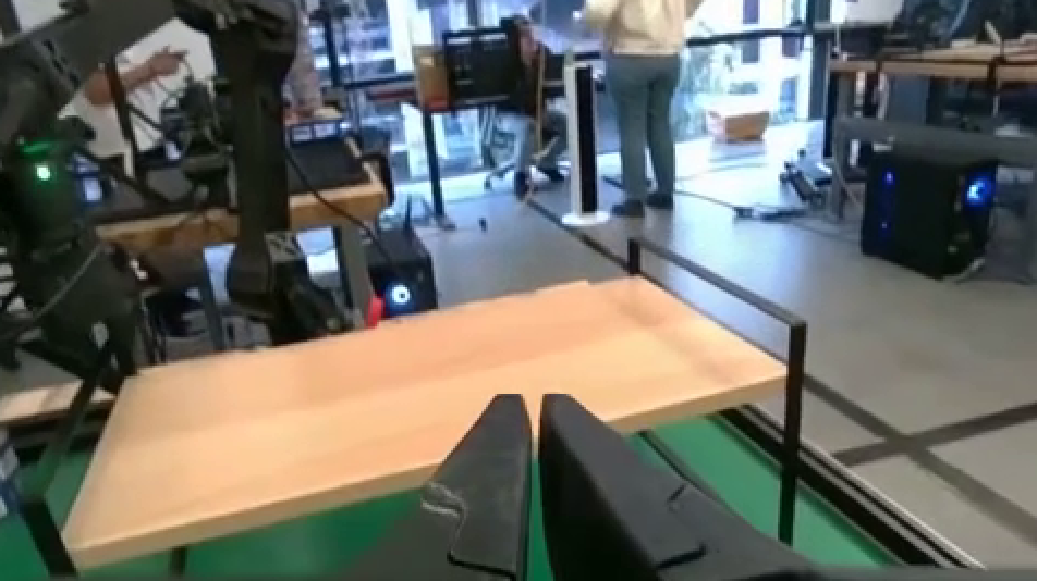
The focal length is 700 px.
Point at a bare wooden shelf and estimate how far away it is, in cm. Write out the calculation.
Position in the image: (417, 408)
Opposite edges: (87, 477), (710, 320)
Span in pixels = √((710 - 87)² + (477 - 320)²) = 642 px
Actual span ≈ 39.4 cm
Distance from the camera = focal length · actual span / span in pixels = 700 · 39.4 / 642 = 43.0 cm
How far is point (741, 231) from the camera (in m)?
3.395
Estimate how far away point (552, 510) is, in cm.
9.1
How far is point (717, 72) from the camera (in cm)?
404.8
